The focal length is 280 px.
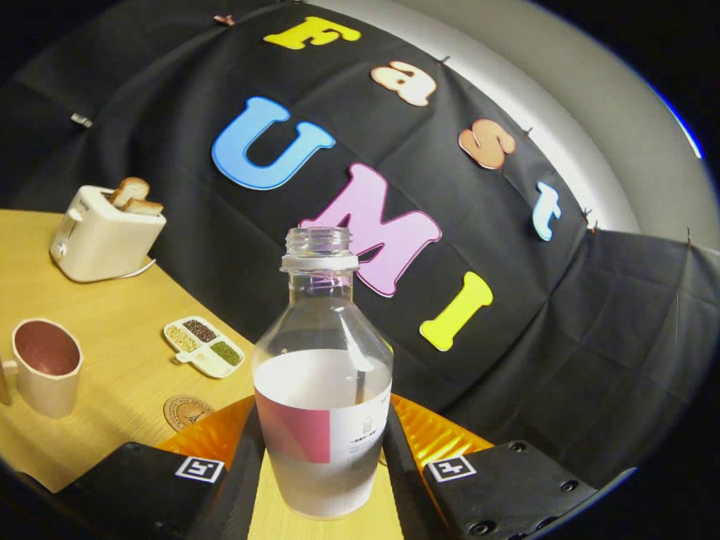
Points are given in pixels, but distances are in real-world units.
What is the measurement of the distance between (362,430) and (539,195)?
47.14 inches

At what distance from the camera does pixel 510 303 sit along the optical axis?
0.923 meters

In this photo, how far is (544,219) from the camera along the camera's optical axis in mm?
942

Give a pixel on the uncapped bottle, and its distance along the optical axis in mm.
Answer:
[322,389], 91 mm

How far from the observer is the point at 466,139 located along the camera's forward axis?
837 mm

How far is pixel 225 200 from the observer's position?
70.4cm

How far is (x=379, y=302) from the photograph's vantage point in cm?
81.4

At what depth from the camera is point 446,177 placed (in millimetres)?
828

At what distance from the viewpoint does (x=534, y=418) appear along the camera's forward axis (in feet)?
2.227

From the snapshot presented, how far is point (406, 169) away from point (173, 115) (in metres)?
0.812

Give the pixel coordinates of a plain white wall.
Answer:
[542, 110]

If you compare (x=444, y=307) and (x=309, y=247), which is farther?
(x=444, y=307)

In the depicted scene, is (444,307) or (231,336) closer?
(231,336)

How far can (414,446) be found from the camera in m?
0.086

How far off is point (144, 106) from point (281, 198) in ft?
2.412

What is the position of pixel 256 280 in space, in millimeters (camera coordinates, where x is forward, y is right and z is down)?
(741, -290, 34)

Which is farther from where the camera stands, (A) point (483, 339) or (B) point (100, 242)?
(A) point (483, 339)

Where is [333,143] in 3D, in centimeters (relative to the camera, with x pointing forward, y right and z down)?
(74.5, -6.9, -43.4)

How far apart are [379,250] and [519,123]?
980 mm
